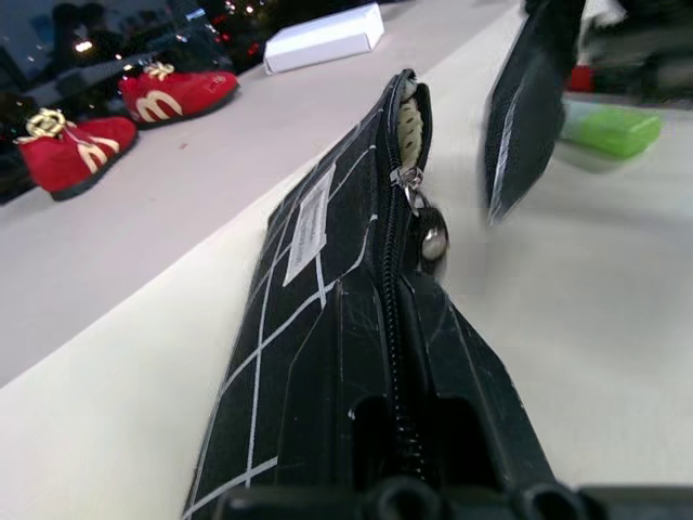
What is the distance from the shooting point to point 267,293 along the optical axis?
0.17 metres

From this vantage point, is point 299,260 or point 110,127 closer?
point 299,260

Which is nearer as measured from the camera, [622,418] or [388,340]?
[388,340]

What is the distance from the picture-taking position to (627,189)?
209 millimetres

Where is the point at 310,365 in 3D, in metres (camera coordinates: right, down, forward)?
(-0.006, 0.017, 0.069)

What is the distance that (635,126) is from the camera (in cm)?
22.1

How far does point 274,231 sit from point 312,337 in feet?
0.45

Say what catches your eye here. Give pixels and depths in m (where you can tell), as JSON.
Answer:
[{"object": "highlighter", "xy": [609, 128], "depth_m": 0.226}, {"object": "red marker", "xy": [583, 77]}]

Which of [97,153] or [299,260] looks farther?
[97,153]

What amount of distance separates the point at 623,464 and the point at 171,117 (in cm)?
64.7

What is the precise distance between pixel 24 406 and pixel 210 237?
150mm

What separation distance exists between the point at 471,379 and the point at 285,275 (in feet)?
0.35

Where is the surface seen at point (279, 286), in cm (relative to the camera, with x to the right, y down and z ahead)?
(-2.5, 1.0, 16.0)

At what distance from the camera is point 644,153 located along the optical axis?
8.91 inches

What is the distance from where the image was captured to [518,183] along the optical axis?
0.415ft

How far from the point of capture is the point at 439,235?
0.401 ft

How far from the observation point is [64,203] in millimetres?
505

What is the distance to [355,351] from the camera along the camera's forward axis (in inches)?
2.61
